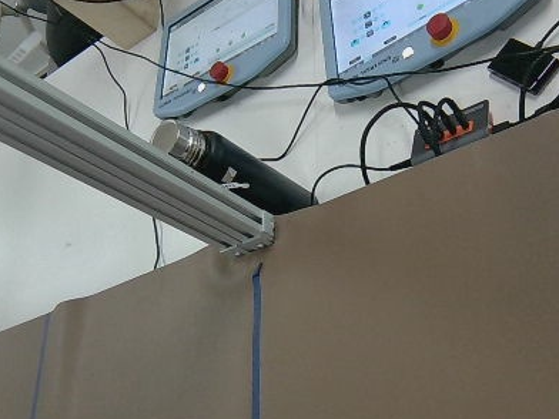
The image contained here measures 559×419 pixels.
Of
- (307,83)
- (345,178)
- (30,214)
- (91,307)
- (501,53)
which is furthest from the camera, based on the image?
(30,214)

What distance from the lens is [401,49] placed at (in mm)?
811

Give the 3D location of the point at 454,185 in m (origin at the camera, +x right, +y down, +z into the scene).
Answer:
(0.159, -0.022, 0.592)

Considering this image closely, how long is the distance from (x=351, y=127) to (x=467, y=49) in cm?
17.4

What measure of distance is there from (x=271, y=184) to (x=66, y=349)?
1.215 feet

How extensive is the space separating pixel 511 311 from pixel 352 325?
15.4 centimetres

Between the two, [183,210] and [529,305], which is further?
[183,210]

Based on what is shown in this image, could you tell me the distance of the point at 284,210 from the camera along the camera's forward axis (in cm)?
78.7

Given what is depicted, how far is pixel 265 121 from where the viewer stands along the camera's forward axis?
98.2 centimetres

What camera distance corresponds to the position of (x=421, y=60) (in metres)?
0.781

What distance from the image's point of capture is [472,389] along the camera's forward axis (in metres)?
0.506

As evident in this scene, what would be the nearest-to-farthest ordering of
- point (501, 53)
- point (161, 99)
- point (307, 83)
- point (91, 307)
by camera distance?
point (501, 53) < point (91, 307) < point (307, 83) < point (161, 99)

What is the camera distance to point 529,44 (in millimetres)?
724

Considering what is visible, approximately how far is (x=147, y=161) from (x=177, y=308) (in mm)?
242

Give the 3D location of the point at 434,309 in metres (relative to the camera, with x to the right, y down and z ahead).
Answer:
(0.133, 0.087, 0.557)

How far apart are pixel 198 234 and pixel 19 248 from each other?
76.6cm

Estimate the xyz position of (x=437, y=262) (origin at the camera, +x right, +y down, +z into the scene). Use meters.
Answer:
(0.139, 0.047, 0.573)

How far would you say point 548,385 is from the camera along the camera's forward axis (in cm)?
46.9

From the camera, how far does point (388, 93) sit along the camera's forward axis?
2.754 ft

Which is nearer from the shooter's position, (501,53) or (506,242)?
(506,242)

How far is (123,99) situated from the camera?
129.1 centimetres

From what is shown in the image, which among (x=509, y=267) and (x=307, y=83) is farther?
(x=307, y=83)

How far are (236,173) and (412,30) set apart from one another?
11.40 inches
